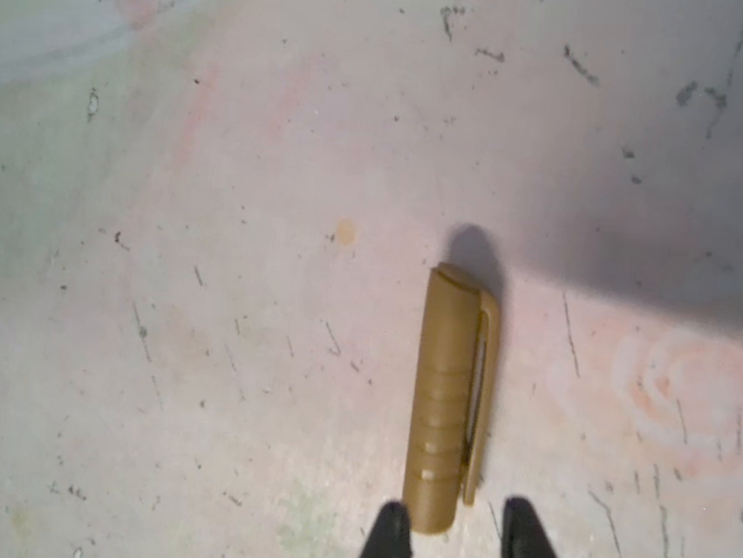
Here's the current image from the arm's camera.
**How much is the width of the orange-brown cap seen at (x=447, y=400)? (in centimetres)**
Roughly 1.9 centimetres.

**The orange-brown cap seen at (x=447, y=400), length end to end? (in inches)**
close to 2.4 inches

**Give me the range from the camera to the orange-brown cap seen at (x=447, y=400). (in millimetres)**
139 millimetres from the camera.

